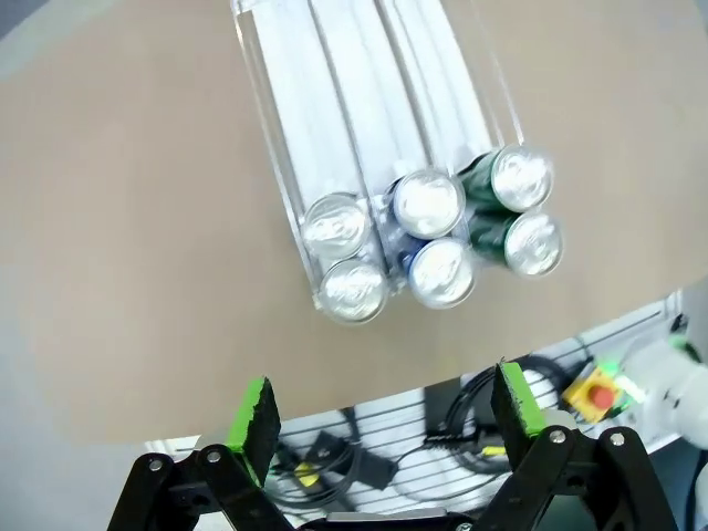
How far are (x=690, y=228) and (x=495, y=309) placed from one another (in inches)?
13.08

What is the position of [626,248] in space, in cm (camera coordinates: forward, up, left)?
(43.4, 4.6, -34.0)

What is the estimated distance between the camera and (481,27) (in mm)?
386

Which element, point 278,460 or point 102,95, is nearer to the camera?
point 102,95

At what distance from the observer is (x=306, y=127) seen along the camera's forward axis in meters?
0.406

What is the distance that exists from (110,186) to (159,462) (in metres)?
0.446

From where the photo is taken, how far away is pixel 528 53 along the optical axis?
39.1 centimetres

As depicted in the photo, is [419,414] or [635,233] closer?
[635,233]

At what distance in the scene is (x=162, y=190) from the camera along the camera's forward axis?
422 millimetres

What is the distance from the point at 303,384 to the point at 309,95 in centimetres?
33.2

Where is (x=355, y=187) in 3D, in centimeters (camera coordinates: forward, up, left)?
(41.7, 10.3, 0.6)

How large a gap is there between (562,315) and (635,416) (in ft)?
1.052

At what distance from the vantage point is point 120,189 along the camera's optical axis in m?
0.421

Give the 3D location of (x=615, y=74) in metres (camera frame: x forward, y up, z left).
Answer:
(0.392, 0.271, -0.329)

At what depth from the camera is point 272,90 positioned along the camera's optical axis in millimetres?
399

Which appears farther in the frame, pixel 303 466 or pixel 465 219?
pixel 303 466

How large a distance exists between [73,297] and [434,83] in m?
0.529

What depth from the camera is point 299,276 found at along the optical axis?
17.38 inches

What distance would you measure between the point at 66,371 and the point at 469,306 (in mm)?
563

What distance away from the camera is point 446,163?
0.411 meters

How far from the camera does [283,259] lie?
43.8 centimetres
